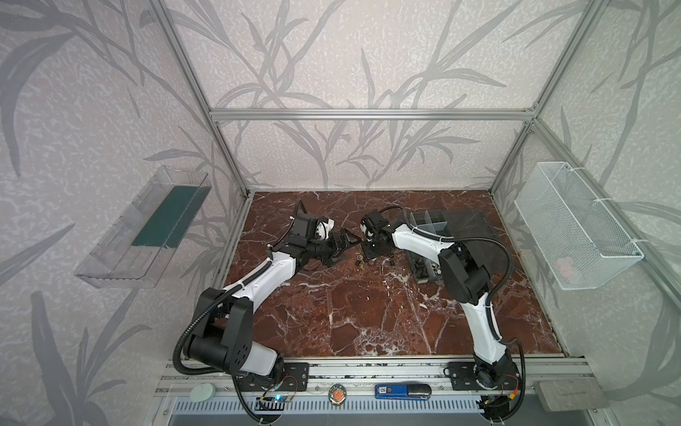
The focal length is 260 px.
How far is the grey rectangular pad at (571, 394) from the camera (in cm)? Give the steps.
Real size ≈ 17.6 cm
Edge pixels: (538, 396), (604, 393)
Size in the image = sqrt((604 - 538)^2 + (396 - 393)^2) = 66 px
Depth = focal length * real size / size in the image = 260 * 17.6 / 66 = 69.3 cm
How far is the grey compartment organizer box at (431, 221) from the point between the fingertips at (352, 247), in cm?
38.3
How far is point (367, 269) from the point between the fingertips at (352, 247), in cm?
17.5
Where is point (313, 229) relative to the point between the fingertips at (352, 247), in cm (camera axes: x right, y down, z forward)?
-10.6, -6.7, -13.3
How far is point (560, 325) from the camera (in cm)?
87.8
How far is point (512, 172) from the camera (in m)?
1.148
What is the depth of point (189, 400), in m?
0.710
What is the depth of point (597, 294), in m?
0.742
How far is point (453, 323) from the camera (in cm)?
85.5
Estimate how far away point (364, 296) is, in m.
0.914
